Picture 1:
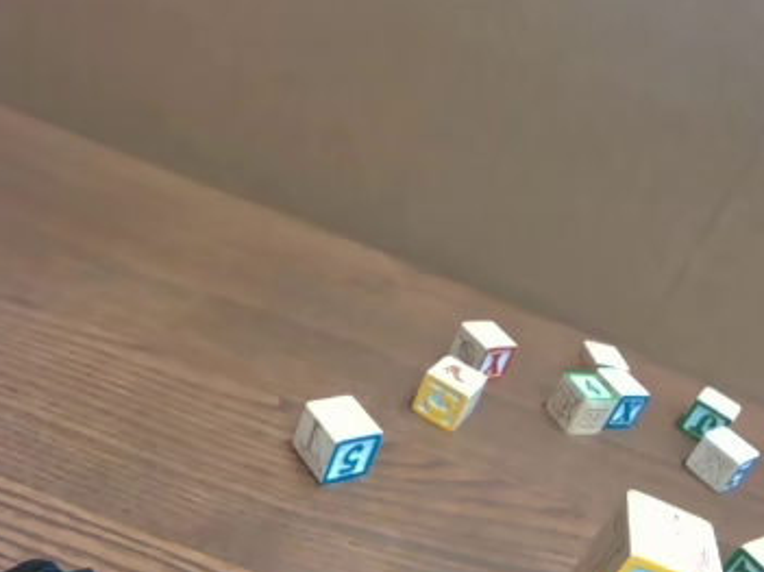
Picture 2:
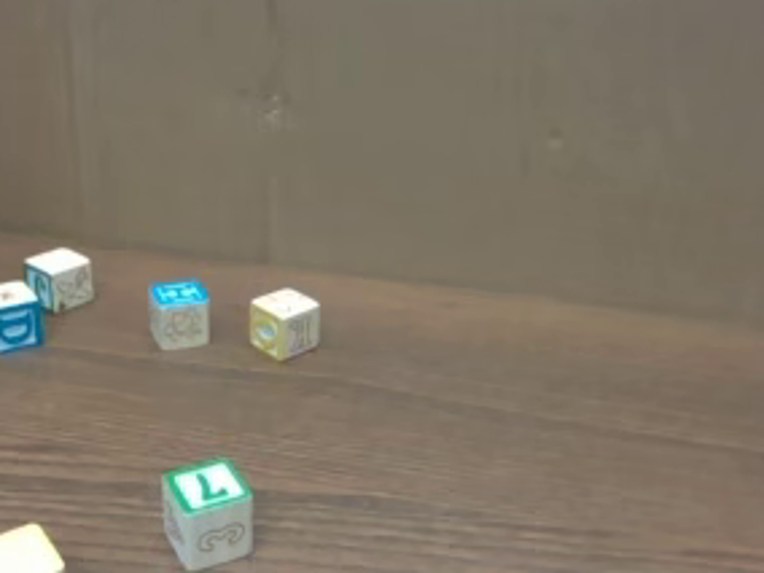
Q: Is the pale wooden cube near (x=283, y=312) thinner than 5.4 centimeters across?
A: Yes
